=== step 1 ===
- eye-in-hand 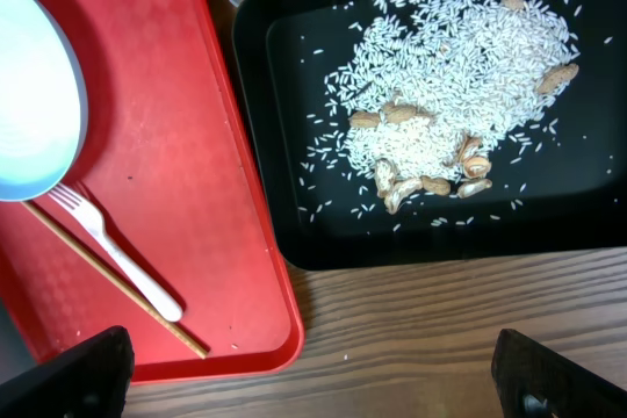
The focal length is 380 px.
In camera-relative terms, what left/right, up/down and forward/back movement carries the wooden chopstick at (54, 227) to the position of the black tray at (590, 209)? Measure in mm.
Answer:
Right 434 millimetres, up 16 millimetres, back 81 millimetres
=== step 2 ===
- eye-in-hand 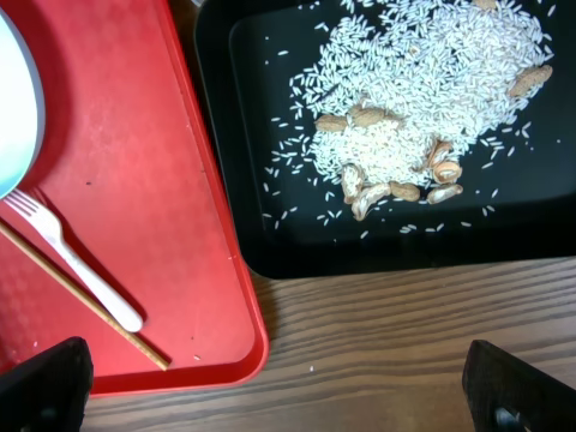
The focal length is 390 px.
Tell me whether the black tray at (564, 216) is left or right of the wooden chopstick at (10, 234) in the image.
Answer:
Right
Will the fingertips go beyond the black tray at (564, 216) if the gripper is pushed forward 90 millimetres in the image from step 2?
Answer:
No
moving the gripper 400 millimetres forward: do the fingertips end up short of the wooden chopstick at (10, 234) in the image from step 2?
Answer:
No
